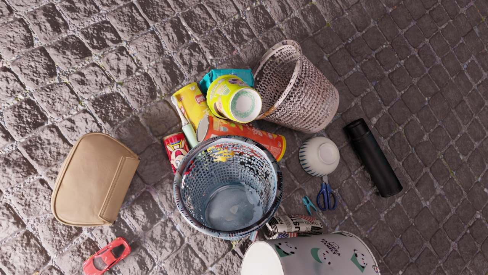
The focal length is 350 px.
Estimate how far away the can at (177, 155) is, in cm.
86.4
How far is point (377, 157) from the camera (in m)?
1.030
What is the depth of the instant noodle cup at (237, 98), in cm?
82.2
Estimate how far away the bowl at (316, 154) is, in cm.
99.2
